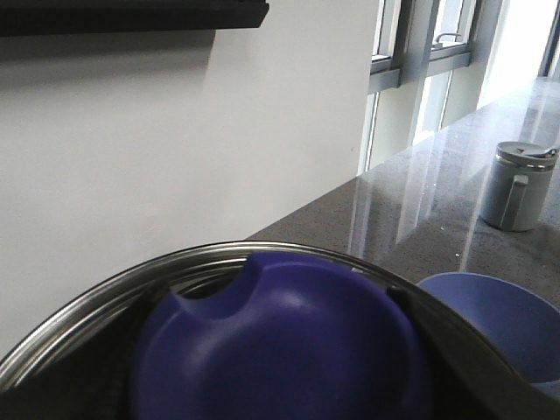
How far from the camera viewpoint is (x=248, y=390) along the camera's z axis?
8.5cm

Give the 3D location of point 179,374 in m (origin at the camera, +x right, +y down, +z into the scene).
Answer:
(-0.019, 0.035, 0.083)

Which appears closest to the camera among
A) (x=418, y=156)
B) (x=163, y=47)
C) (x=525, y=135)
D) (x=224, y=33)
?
(x=163, y=47)

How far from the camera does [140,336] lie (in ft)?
0.275

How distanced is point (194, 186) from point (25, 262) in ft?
0.625

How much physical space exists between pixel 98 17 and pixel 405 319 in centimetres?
31.2

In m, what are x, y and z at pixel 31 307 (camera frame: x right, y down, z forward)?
(-0.224, 0.104, 0.393)

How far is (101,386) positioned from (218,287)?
10.0 centimetres

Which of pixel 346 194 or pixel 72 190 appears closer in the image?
pixel 72 190

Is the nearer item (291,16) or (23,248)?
(23,248)

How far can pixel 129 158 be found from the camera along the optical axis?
16.77 inches

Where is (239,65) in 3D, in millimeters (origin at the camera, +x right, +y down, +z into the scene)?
(-49, -150, 508)

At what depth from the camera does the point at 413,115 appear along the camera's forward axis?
165.2 centimetres

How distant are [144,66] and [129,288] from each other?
300 mm

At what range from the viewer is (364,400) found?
0.275 ft

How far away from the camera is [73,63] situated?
14.00 inches

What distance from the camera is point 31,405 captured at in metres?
0.061

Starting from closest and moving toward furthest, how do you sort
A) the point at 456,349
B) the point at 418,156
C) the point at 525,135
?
the point at 456,349, the point at 418,156, the point at 525,135

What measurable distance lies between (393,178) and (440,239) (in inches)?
8.74

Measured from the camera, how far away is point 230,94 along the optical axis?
511mm

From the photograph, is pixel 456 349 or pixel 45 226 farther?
pixel 45 226

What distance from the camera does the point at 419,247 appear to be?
2.087 feet
